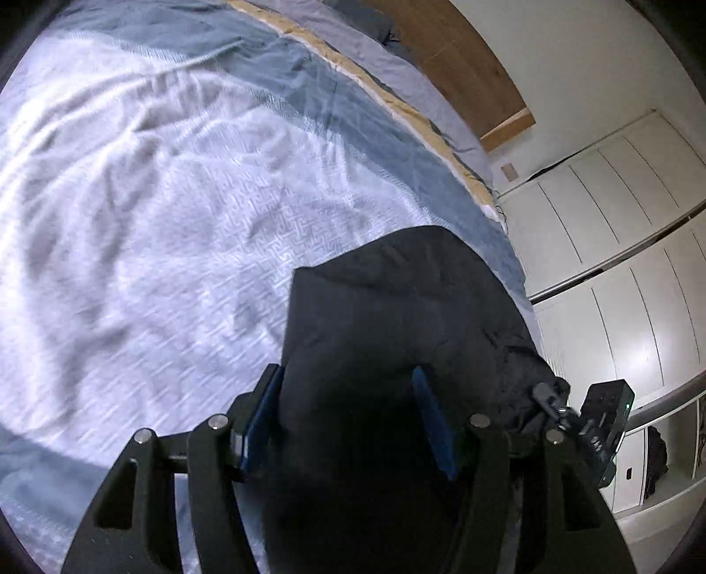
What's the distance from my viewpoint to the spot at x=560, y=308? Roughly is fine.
1203 mm.
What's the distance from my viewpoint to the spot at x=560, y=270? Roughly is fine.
1239 mm.
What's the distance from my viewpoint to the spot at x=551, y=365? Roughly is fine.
1170 mm.
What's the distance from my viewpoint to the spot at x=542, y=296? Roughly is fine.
1308 mm.
